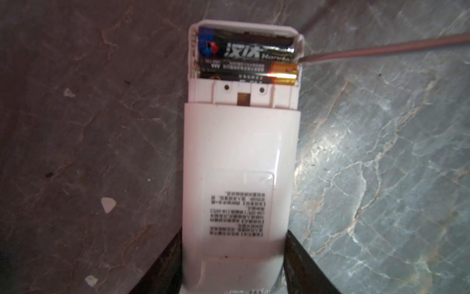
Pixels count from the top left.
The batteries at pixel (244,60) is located 8.9 cm from the end effector's fingertips.
